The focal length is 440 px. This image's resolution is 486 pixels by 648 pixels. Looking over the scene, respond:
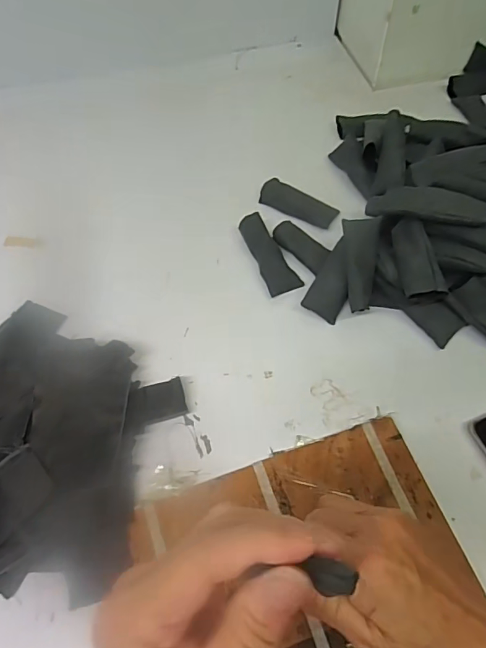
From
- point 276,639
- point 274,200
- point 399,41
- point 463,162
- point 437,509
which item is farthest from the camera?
point 399,41

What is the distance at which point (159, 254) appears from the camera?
1.782ft

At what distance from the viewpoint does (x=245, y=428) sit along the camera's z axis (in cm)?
42.9

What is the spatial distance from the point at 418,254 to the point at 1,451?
0.437 metres

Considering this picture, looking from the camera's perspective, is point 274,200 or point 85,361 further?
point 274,200

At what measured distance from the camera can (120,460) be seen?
0.393 meters

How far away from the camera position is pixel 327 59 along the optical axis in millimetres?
742

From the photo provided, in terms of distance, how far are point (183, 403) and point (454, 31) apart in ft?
2.241

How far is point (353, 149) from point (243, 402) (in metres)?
0.368

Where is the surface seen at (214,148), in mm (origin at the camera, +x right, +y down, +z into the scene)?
(-41, -247, 619)

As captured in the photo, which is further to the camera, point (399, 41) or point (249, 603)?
point (399, 41)

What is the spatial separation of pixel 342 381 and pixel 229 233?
22.9 cm

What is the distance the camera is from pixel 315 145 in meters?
0.623

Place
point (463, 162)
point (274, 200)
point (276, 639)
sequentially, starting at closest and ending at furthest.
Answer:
point (276, 639) < point (463, 162) < point (274, 200)

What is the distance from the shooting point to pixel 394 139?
1.779 feet

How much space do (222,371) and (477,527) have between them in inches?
10.62

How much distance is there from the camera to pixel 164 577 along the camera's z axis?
14.4 centimetres

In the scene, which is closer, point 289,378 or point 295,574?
point 295,574

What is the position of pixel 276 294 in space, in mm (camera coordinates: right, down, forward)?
(38, -33, 496)

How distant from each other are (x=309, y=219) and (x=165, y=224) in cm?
18.4

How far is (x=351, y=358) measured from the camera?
1.521 ft

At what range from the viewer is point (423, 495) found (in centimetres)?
38.3

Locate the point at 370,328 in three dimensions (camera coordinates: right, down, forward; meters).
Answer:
(0.139, 0.004, 0.479)
